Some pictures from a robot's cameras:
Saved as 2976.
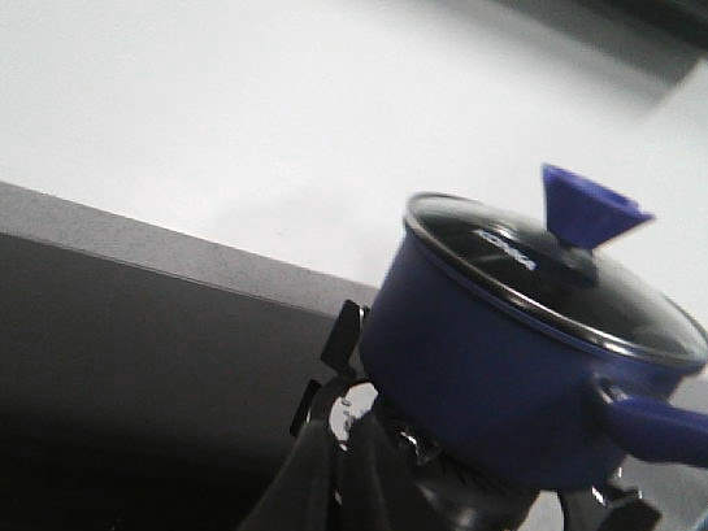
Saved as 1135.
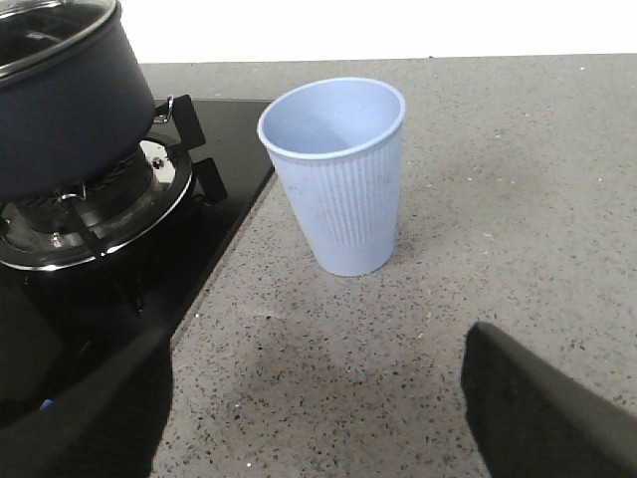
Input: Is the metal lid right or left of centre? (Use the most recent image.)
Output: left
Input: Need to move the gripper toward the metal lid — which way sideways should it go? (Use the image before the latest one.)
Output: right
